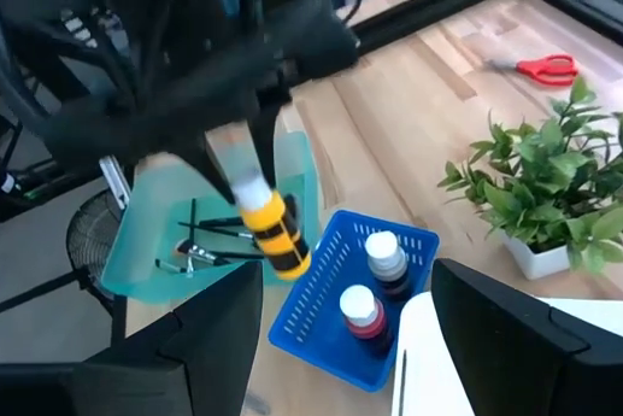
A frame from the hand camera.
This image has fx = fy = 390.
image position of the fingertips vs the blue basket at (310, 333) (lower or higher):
higher
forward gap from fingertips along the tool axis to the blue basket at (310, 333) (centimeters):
24
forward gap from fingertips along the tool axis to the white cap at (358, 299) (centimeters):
17
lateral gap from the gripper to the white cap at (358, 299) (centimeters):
right 2
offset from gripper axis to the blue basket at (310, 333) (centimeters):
left 2, then down 20
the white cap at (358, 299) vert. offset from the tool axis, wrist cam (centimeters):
down 11
